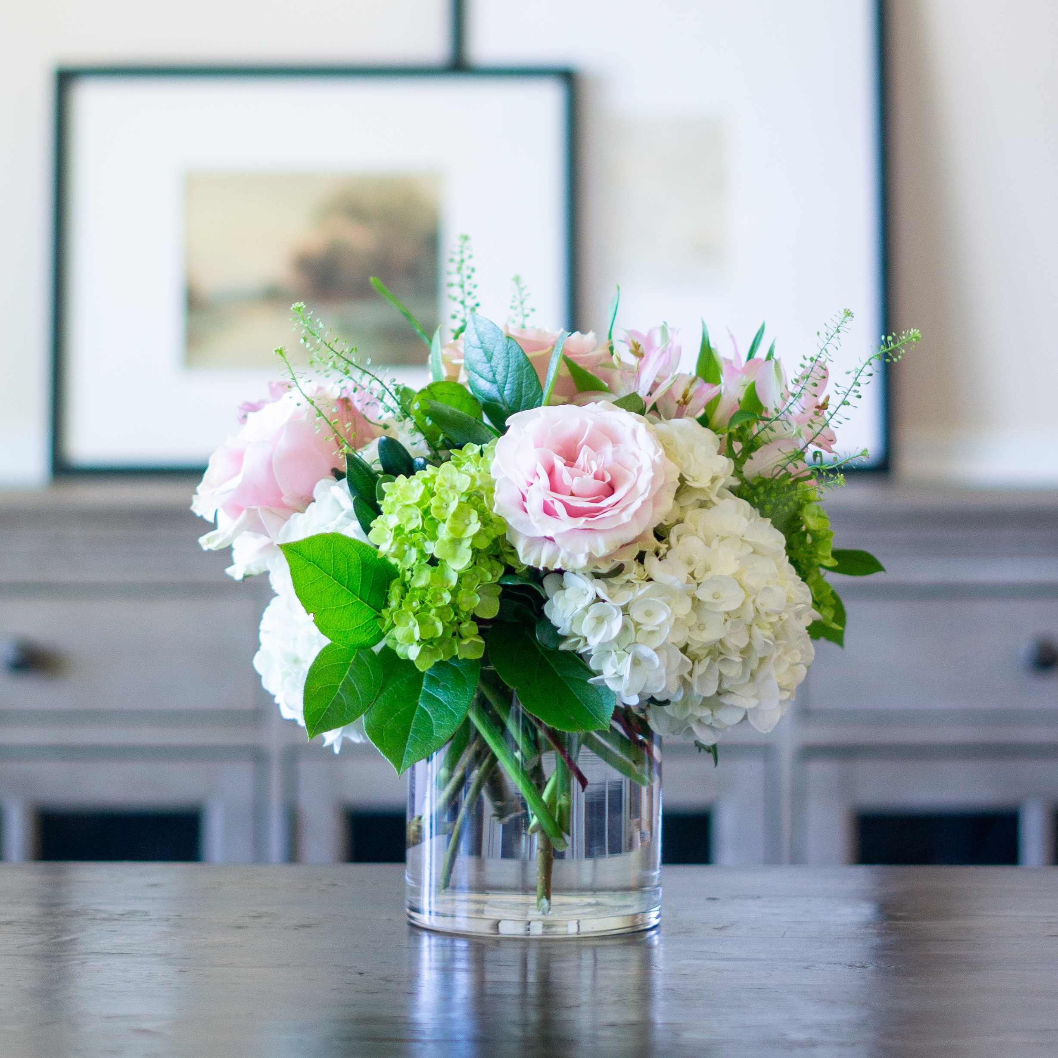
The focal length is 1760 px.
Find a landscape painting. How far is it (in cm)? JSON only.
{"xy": [308, 263], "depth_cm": 169.5}
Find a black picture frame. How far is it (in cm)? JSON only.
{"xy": [267, 74], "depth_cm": 168.8}
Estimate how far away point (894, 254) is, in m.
1.701
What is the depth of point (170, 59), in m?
1.706
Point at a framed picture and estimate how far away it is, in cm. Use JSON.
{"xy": [281, 234], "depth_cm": 169.6}
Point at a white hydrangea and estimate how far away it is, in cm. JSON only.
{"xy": [696, 607], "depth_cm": 87.8}
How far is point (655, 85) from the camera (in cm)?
170.1
